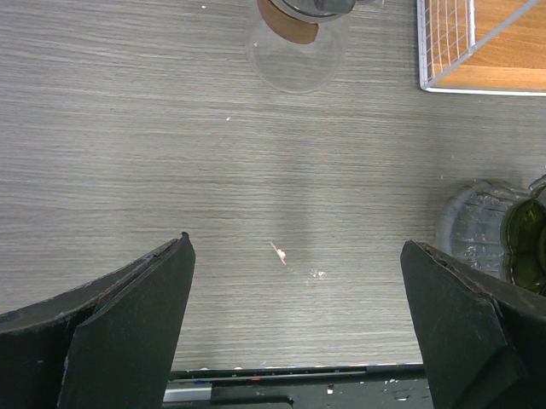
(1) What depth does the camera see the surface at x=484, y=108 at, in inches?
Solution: 13.4 inches
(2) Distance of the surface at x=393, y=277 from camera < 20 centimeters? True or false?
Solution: false
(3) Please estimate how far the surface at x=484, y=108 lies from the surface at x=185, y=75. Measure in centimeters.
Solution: 28.2 centimeters
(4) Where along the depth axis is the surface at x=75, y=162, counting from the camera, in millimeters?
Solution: 320 millimeters
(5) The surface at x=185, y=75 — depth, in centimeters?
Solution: 32.7 centimeters
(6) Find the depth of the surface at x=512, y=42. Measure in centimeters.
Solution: 33.1 centimeters
